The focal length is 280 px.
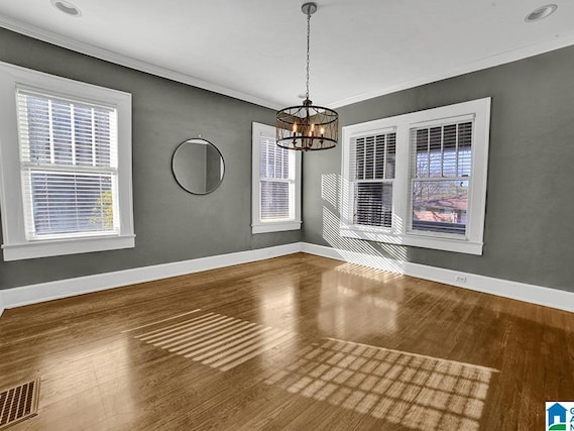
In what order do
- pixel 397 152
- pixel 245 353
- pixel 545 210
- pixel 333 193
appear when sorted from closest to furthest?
1. pixel 245 353
2. pixel 545 210
3. pixel 397 152
4. pixel 333 193

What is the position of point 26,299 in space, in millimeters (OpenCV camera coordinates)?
(-2792, 902, 3099)

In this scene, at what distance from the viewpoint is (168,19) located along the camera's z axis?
275 centimetres

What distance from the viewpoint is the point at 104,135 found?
3495 millimetres

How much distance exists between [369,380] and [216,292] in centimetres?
223

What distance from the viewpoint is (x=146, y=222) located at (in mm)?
3873

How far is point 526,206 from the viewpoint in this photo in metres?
3.11

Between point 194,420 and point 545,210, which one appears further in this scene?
point 545,210

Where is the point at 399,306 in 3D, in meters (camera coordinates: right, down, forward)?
(1.27, 1.02, 3.04)

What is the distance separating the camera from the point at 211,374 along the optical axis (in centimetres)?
192

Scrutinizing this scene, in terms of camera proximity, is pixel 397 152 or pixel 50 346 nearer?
pixel 50 346

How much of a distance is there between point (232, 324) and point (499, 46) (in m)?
4.19

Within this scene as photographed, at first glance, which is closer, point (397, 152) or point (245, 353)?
point (245, 353)

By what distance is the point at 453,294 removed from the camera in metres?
3.40

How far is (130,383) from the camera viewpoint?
184cm

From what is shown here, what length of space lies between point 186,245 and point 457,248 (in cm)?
388

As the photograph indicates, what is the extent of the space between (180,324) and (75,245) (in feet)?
5.70

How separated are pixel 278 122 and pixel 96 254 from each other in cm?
276

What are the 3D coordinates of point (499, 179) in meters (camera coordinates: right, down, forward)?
(2.63, -0.45, 3.29)

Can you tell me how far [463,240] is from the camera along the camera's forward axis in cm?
359

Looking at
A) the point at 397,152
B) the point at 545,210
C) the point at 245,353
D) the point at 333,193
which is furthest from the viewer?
the point at 333,193

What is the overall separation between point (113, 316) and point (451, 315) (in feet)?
11.3

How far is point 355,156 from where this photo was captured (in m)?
4.91
